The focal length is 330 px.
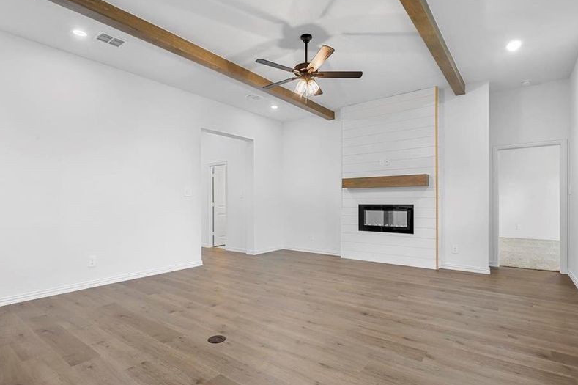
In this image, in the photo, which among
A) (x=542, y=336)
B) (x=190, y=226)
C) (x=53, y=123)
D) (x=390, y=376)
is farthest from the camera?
(x=190, y=226)

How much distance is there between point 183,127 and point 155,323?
130 inches

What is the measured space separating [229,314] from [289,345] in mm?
900

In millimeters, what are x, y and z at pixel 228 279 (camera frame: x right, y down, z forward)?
(-854, 1230, 4598)

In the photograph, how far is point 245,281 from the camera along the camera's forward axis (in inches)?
176

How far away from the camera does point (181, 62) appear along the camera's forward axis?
4245 mm

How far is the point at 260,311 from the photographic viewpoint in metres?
3.26

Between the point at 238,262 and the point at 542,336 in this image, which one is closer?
the point at 542,336

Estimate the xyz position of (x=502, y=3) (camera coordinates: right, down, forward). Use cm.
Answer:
(200, -176, 308)

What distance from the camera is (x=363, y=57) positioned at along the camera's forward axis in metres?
4.15

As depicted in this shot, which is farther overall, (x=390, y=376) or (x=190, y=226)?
(x=190, y=226)

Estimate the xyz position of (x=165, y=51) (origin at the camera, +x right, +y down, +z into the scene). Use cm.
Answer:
(-149, -168, 393)

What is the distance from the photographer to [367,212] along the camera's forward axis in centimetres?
600

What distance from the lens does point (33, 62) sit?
370 centimetres

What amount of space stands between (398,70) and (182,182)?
3680mm

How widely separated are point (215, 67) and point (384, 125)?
3185 millimetres

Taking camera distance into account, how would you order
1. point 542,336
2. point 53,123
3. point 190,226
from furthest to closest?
1. point 190,226
2. point 53,123
3. point 542,336

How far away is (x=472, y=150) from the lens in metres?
5.11

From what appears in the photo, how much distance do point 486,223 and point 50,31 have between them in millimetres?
6132

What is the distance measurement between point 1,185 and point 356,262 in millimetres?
5021

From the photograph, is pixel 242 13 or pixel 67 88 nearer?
pixel 242 13

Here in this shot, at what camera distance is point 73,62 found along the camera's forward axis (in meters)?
4.05

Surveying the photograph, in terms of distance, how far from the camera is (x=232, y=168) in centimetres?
741
